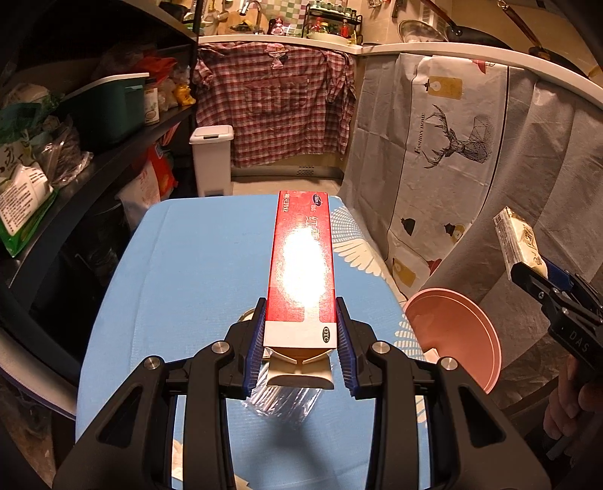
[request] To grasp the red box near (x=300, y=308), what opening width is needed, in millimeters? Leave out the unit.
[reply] 33
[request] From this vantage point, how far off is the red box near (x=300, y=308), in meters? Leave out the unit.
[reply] 0.108
